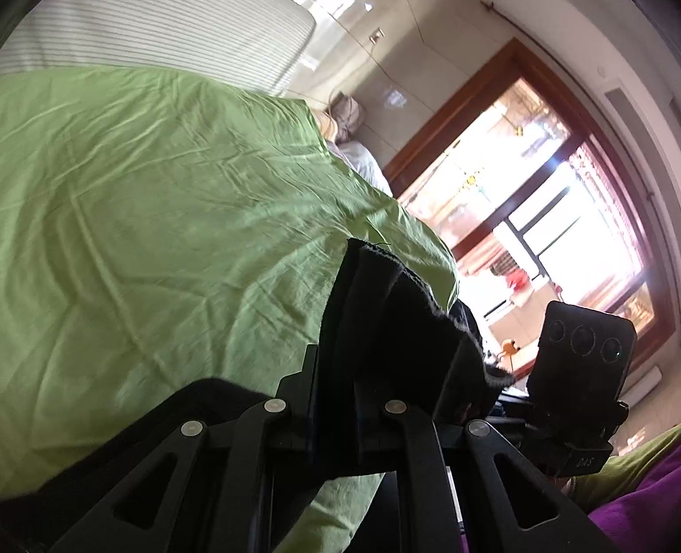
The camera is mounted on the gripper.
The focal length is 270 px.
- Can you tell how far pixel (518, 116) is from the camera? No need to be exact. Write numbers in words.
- one hundred forty-nine centimetres
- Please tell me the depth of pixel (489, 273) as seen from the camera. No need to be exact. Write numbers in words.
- three hundred four centimetres
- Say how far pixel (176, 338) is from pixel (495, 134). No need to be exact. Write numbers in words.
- two hundred fifteen centimetres
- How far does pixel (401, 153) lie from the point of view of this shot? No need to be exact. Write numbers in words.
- one hundred seventy-four centimetres
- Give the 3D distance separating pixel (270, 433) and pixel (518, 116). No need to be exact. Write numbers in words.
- two hundred thirty-seven centimetres
